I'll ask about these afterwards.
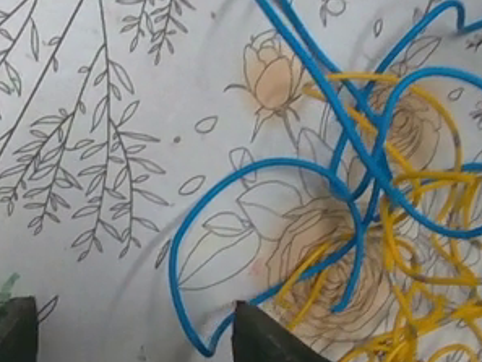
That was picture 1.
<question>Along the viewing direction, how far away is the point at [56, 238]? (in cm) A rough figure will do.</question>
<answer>Approximately 15 cm.</answer>
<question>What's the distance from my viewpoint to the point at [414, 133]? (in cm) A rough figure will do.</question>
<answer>Its depth is about 18 cm.</answer>
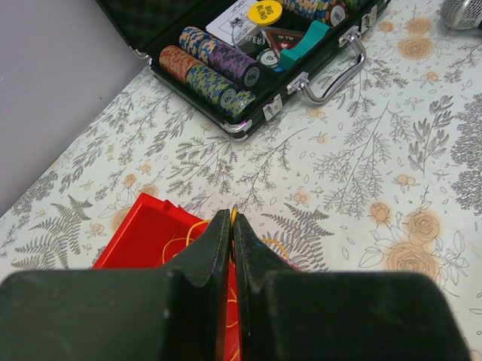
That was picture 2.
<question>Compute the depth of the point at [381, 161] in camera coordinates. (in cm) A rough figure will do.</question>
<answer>It's 32 cm away.</answer>
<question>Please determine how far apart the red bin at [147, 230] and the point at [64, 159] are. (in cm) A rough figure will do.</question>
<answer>Estimated: 24 cm.</answer>
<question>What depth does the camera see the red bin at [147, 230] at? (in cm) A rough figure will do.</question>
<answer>29 cm from the camera.</answer>
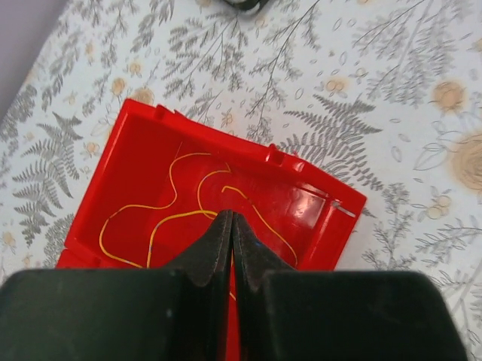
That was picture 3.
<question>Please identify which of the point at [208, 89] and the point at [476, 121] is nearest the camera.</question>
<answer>I'd say the point at [476, 121].</answer>
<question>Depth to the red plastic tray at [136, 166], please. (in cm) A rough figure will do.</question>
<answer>The red plastic tray at [136, 166] sits about 23 cm away.</answer>
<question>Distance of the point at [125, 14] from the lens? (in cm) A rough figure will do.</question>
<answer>Somewhere near 33 cm.</answer>
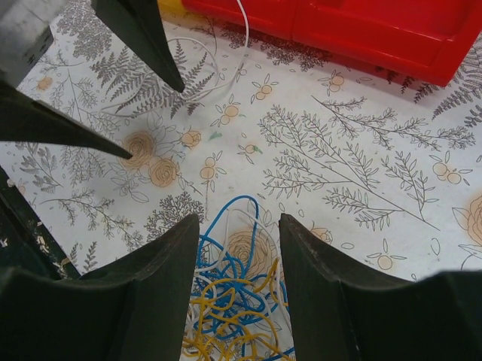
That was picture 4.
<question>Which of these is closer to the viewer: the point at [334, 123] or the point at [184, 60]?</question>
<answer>The point at [334, 123] sits closer.</answer>
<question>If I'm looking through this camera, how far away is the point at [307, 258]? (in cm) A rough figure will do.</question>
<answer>Its depth is about 9 cm.</answer>
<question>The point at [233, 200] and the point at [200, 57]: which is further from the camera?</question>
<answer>The point at [200, 57] is further away.</answer>
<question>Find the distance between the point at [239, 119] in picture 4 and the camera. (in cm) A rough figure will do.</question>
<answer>It's about 26 cm away.</answer>
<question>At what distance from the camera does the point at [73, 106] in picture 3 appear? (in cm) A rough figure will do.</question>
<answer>About 34 cm from the camera.</answer>
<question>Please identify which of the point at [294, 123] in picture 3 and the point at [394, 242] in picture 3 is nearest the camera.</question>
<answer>The point at [394, 242] in picture 3 is nearer the lens.</answer>
